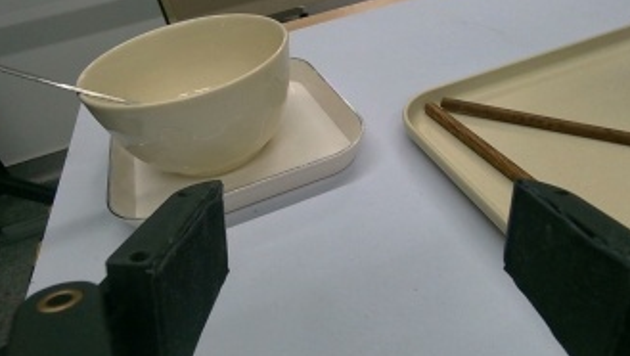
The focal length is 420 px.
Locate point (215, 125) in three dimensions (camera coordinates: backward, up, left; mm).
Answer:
(-211, 26, 50)

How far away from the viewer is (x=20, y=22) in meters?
1.183

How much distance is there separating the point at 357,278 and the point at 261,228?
6.1cm

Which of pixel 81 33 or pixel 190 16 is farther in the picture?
pixel 190 16

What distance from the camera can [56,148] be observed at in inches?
56.17

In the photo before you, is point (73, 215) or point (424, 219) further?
point (73, 215)

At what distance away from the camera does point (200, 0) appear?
1341 mm

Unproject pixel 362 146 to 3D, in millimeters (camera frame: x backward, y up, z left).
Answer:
(-258, 20, -30)

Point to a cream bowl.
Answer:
(190,87)

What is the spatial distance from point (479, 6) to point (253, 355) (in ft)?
1.286

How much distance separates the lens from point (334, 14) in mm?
517

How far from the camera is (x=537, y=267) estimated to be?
8.8cm

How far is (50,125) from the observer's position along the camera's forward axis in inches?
54.10

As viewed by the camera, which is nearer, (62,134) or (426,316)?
(426,316)

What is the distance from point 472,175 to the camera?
0.216 m

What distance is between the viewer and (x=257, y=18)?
266 mm

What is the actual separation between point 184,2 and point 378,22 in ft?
3.618

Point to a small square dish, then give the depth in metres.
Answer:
(324, 140), 0.264 metres

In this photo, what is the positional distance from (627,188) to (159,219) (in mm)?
211
